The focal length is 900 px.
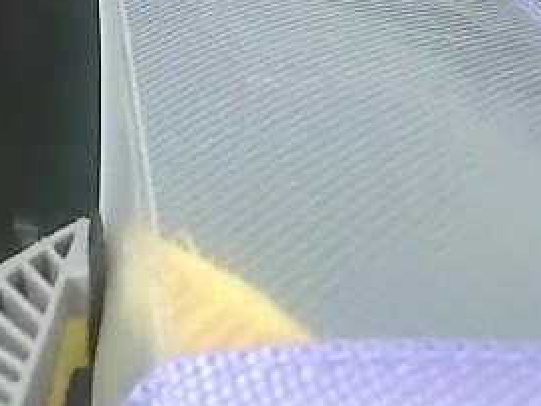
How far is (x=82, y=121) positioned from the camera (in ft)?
0.866

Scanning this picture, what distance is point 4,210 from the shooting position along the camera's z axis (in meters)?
0.253

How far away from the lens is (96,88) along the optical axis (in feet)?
0.879

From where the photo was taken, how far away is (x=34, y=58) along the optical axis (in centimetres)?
26.8
